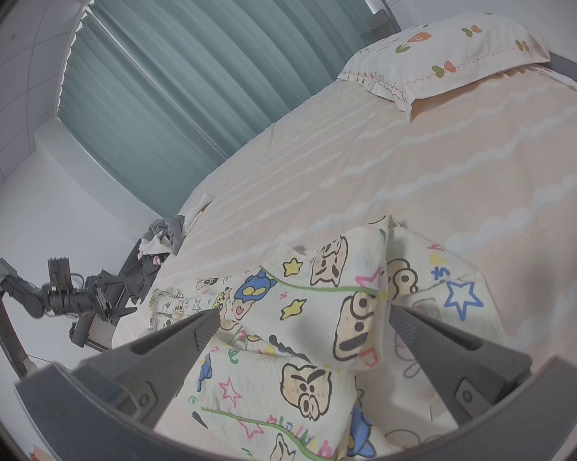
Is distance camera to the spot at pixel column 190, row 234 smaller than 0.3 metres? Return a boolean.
false
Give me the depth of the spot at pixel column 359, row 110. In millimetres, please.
343 millimetres
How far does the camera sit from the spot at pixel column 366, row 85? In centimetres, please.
38.8 centimetres
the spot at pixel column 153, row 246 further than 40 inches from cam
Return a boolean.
false
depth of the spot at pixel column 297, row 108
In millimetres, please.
896 millimetres
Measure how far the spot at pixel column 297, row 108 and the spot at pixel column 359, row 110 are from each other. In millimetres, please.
701 millimetres
